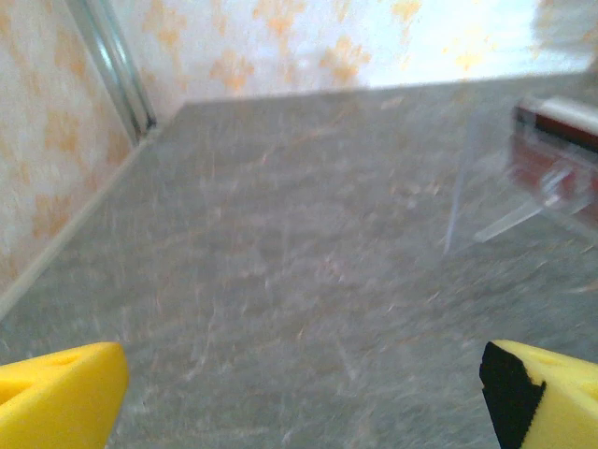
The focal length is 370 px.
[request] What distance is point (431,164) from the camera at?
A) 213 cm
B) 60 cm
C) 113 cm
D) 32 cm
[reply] D) 32 cm
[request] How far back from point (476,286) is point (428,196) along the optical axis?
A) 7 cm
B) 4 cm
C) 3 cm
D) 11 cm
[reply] A) 7 cm
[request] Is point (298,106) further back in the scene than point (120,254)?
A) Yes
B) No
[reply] A) Yes
